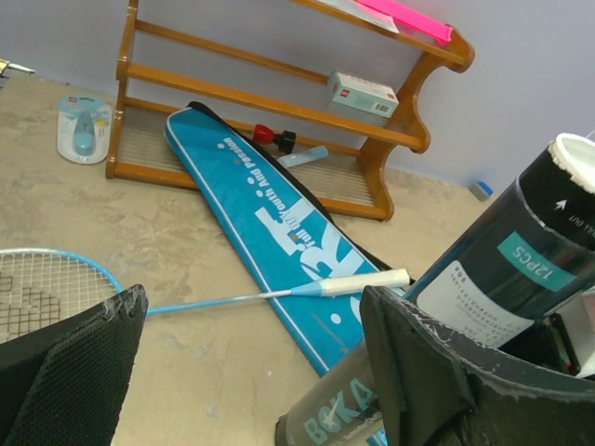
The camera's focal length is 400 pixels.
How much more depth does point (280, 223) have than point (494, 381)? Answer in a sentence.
Relative to the camera, point (280, 223) is deeper than point (494, 381) by 539 millimetres.
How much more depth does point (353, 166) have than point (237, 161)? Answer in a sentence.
Relative to the camera, point (353, 166) is deeper than point (237, 161) by 187 millimetres.
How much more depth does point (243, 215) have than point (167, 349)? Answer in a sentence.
Relative to the camera, point (243, 215) is deeper than point (167, 349) by 134 millimetres.
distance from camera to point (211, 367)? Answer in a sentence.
Relative to the camera, point (211, 367) sits at a depth of 456 millimetres.
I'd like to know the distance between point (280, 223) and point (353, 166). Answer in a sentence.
From point (280, 223) to point (353, 166) it is 276 millimetres.
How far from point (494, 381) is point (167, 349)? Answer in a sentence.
The distance separating point (167, 349) and point (494, 381) is roughly 435 millimetres.
